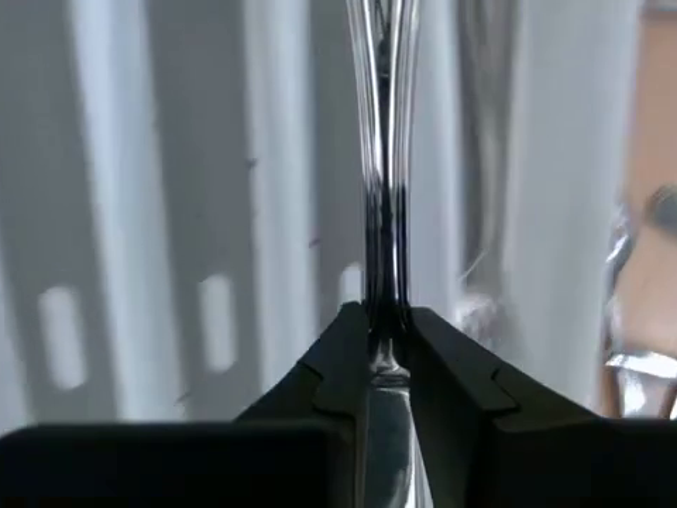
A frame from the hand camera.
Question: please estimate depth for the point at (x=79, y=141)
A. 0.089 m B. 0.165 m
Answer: B. 0.165 m

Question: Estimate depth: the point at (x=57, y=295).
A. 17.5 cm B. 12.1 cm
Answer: A. 17.5 cm

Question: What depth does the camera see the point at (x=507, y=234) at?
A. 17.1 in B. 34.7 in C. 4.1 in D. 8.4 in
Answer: D. 8.4 in

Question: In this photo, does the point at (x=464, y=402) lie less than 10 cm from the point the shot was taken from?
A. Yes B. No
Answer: A. Yes

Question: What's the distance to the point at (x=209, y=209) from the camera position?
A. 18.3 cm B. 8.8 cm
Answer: A. 18.3 cm

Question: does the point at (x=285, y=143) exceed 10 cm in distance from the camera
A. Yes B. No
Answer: A. Yes

